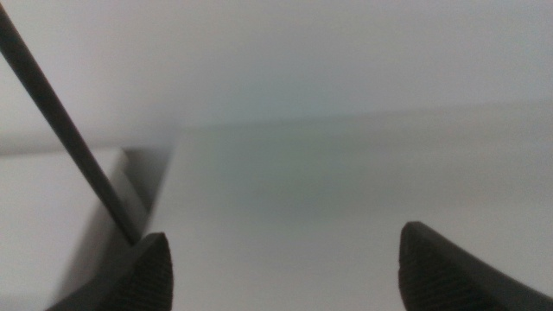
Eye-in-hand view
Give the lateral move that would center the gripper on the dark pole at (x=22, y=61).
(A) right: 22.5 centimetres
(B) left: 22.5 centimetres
(B)
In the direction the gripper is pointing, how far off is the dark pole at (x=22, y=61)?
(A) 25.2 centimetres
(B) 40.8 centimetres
(A)
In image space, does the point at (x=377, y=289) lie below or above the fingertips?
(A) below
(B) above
(A)
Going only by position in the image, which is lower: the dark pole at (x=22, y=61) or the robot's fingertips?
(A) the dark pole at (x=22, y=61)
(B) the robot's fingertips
(B)
